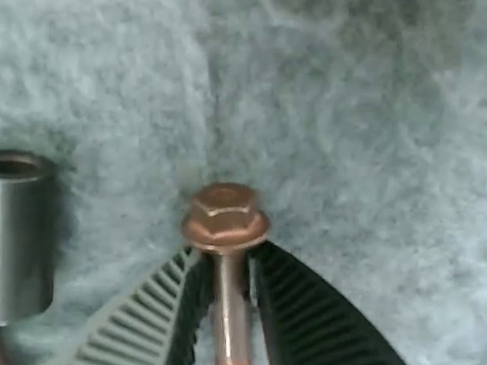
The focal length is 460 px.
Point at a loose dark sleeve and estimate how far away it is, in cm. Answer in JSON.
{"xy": [5, 232], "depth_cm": 10.6}
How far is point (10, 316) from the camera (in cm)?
11.4
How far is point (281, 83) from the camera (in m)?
0.109
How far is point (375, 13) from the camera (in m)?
0.105
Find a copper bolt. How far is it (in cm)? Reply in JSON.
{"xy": [226, 221], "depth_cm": 10.9}
